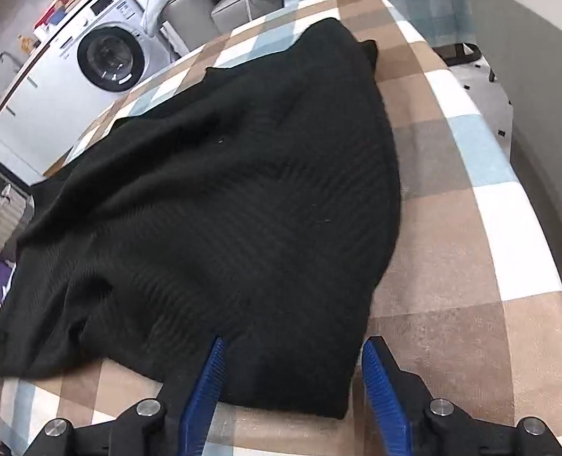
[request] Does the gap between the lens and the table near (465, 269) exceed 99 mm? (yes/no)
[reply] yes
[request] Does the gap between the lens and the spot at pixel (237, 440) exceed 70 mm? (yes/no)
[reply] yes
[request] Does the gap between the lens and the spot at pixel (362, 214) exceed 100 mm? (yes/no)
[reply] yes
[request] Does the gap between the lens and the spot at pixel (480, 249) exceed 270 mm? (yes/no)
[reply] no
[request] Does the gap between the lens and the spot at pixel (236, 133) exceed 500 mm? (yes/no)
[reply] no
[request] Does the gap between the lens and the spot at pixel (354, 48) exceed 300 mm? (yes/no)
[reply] no
